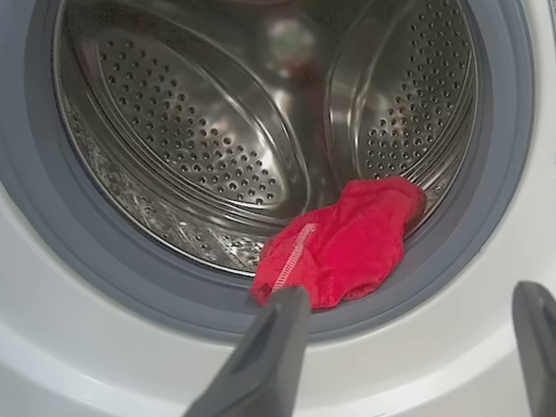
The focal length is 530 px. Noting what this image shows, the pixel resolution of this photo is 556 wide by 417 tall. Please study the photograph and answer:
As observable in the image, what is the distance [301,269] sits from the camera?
410 millimetres

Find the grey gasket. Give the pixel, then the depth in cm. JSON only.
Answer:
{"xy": [506, 52], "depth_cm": 30.2}

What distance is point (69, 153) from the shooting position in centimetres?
40.3

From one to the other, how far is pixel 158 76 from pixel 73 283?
0.377 m

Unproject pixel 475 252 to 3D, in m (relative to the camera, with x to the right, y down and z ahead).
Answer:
(0.143, 0.031, 0.363)

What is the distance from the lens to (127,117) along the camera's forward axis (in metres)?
0.732

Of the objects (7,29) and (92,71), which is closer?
(7,29)

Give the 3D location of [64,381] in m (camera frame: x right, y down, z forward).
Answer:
(-0.150, 0.126, 0.412)

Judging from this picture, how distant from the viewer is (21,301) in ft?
1.305

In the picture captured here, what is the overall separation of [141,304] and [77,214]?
2.87 inches

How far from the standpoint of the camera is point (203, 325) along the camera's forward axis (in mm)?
402

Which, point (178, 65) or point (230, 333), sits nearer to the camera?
point (230, 333)

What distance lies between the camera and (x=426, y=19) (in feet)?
2.037

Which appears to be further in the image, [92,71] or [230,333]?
[92,71]

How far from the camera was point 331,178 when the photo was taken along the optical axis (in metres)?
0.724

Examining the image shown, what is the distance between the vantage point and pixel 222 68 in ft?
2.256

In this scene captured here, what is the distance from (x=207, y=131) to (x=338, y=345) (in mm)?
402

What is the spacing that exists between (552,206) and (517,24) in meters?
0.131
